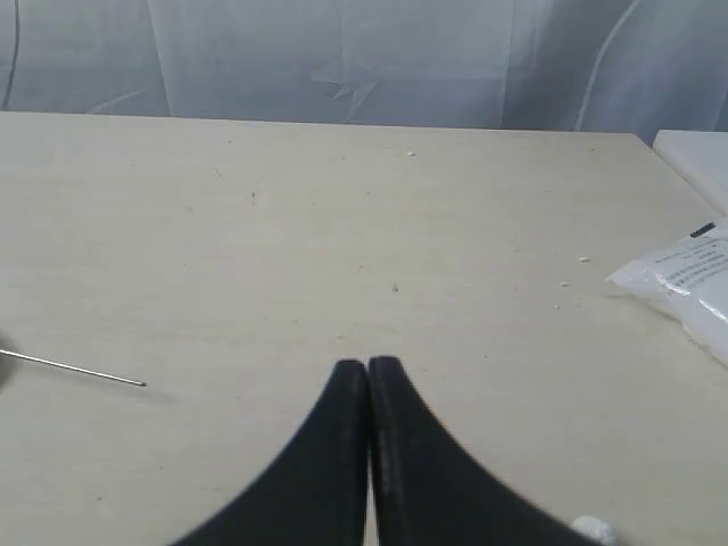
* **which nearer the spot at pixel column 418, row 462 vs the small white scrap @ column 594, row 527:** The spot at pixel column 418, row 462
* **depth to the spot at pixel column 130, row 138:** 602 mm
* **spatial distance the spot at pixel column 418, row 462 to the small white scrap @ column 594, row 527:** 238 mm
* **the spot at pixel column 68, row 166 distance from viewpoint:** 544 mm
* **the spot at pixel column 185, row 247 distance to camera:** 444 mm
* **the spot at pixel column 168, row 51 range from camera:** 715 mm
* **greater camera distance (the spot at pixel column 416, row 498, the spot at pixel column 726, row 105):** The spot at pixel column 726, row 105
